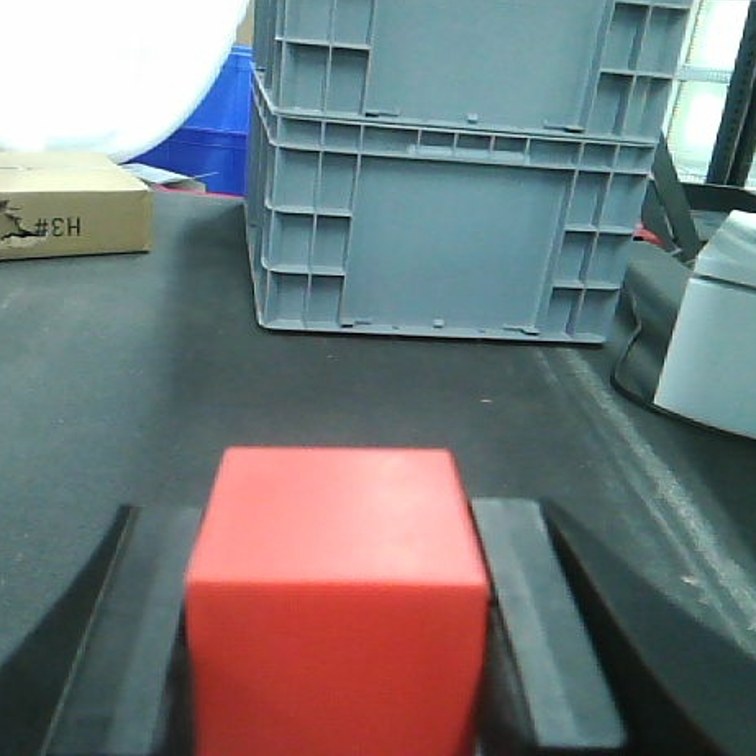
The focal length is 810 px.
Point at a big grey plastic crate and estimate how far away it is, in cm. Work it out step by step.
Position in the image: (458, 151)
Endpoints: (425, 335), (453, 130)
Apparent span = √((453 - 425)² + (335 - 130)²) = 207 px
Real span ≈ 21.5 cm
Depth = focal length · real span / apparent span = 810 · 21.5 / 207 = 84.1 cm
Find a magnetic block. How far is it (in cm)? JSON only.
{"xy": [338, 627], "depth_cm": 8.8}
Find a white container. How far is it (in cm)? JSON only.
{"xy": [753, 332], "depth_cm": 69.0}
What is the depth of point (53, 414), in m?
0.66
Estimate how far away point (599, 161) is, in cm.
81.7
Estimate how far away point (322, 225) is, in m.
0.82
